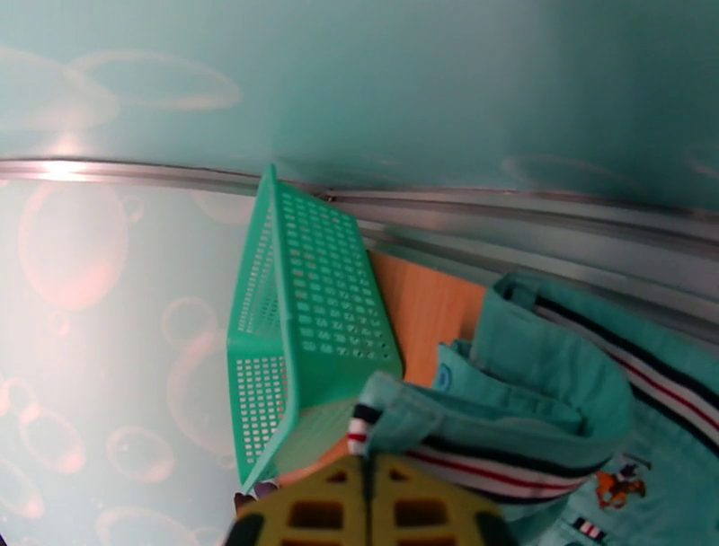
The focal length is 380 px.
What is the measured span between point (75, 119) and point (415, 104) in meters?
0.274

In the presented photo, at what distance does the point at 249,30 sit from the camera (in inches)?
3.67

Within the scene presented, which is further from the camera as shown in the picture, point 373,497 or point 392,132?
point 392,132

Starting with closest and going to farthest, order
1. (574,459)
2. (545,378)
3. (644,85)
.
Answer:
(644,85), (574,459), (545,378)

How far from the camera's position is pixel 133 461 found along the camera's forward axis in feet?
1.954

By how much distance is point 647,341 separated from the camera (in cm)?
11.7

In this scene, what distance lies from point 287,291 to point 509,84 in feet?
0.640

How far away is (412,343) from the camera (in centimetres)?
29.2

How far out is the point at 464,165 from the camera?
23.5 cm

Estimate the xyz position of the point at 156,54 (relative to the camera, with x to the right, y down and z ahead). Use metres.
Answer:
(-0.084, -0.090, 0.108)

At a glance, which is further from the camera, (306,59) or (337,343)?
(337,343)

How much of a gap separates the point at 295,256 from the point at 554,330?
0.196 meters

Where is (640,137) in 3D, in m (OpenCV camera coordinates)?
(0.097, -0.052, 0.099)

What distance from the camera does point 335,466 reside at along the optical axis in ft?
0.264

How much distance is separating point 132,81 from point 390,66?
0.434 feet

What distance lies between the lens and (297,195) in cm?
33.7

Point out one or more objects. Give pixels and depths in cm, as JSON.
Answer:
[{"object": "small embroidered logo", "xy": [625, 485], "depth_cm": 11.1}, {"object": "striped waistband", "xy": [466, 449], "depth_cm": 9.2}]

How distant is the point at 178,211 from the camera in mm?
559
